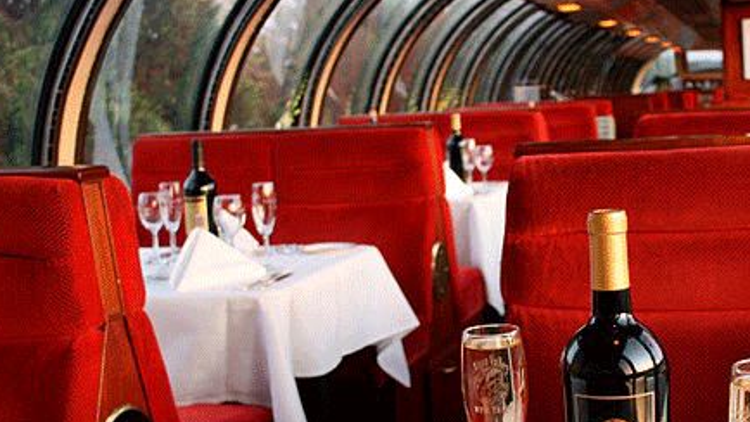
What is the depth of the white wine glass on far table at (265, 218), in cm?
395.3
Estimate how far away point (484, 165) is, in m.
6.559
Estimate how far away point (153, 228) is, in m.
3.693
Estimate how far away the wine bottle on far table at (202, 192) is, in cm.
402.5
